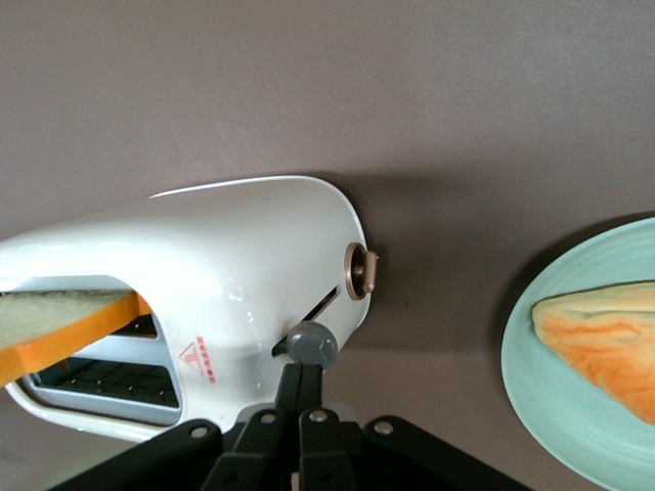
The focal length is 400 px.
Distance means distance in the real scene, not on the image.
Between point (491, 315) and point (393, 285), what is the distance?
76mm

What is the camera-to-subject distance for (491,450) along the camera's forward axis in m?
0.323

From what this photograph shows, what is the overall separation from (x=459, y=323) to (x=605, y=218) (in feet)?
0.398

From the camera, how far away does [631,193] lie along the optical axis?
0.238m

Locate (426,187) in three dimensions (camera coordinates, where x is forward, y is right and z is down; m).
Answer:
(0.282, 0.068, -0.042)

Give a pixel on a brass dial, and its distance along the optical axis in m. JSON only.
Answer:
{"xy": [360, 272], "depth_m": 0.273}

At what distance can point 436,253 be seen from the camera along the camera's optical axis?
0.963 ft

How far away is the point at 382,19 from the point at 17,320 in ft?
0.900

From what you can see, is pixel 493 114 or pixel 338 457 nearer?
pixel 338 457

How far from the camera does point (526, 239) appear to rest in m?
0.268

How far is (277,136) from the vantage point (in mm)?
313

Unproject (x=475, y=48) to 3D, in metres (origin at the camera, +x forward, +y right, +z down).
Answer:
(0.246, 0.090, -0.124)

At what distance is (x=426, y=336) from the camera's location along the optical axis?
316 mm

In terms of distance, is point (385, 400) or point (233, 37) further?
point (385, 400)

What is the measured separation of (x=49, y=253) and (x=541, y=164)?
293 millimetres

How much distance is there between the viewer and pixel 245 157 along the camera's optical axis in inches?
12.97

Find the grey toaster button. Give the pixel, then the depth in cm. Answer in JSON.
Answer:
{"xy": [312, 345], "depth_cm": 17.4}

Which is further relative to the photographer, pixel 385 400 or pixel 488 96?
pixel 385 400

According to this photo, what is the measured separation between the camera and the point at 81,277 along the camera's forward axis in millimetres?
203
